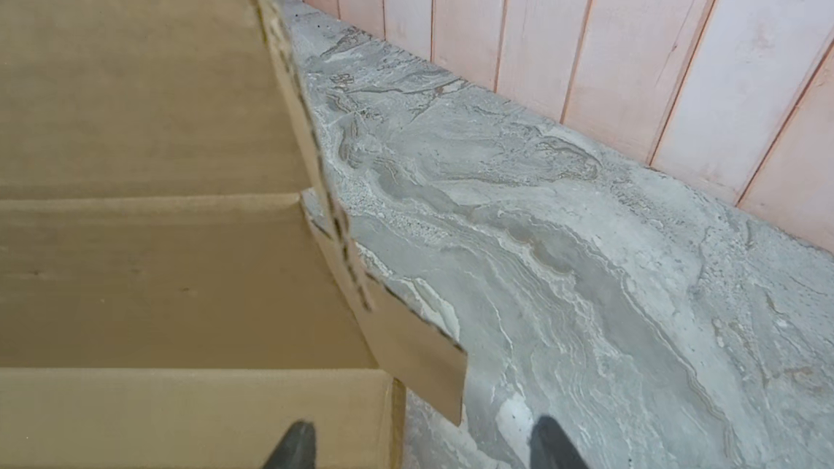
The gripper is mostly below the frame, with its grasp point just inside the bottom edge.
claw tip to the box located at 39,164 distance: 4in
